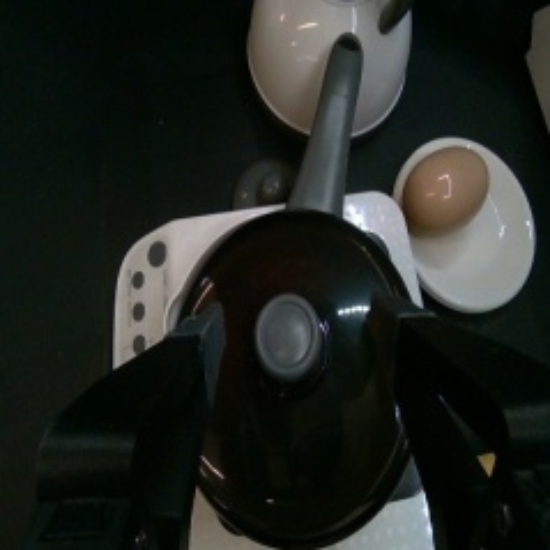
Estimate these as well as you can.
Query: Please report the distance between the lens and the surface at [528, 385].
Result: I'd estimate 7.6 cm.
Query: Point to a pot lid, then give the depth in cm.
Result: [330, 449], 13.3 cm
Query: Locate a brown egg with one point.
Result: [452, 185]
